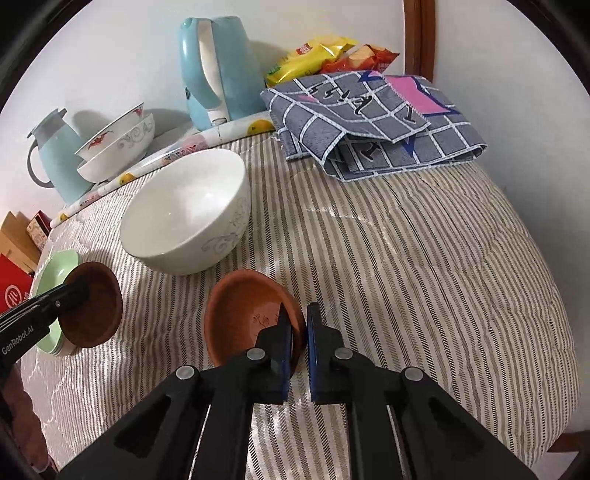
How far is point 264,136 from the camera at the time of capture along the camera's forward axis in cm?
30.0

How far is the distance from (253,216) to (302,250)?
0.206 feet

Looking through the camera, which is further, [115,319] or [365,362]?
[115,319]

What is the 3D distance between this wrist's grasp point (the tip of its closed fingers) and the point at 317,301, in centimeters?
3.5

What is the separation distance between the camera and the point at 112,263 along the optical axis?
210mm

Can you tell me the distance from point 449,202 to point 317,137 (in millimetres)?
152

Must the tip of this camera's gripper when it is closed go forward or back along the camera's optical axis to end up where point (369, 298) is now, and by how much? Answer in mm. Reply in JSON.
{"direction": "forward", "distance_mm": 29}

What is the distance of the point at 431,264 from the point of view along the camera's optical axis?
164mm

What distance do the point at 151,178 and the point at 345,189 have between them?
0.651 ft

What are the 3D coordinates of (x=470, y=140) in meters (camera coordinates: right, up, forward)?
(0.218, 0.141, 0.202)

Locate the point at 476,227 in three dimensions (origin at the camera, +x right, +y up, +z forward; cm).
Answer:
(17.8, 2.4, 17.7)

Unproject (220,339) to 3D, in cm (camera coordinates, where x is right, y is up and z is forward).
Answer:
(-4.6, -5.1, 11.8)

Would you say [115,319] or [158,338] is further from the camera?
[158,338]

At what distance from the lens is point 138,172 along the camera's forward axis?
0.293 meters

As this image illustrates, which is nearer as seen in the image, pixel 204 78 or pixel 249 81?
pixel 204 78

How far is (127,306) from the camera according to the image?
17.5 centimetres

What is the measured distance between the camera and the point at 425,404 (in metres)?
0.049

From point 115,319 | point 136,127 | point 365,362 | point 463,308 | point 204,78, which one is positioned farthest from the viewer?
point 136,127

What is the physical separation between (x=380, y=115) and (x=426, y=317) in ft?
0.791

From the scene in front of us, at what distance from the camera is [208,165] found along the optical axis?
7.66 inches

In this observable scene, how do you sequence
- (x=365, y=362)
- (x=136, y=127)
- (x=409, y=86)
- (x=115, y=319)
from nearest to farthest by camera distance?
(x=365, y=362) → (x=115, y=319) → (x=409, y=86) → (x=136, y=127)

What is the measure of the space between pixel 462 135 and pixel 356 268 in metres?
0.235

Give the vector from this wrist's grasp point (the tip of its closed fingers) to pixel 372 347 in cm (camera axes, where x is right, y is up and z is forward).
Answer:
(4.8, -2.8, 0.8)

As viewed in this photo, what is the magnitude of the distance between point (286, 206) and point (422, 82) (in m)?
0.303

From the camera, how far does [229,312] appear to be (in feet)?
0.412

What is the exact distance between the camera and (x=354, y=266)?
0.569 ft

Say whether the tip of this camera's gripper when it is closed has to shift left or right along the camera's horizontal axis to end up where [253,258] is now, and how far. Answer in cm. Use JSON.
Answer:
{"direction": "left", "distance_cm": 4.1}
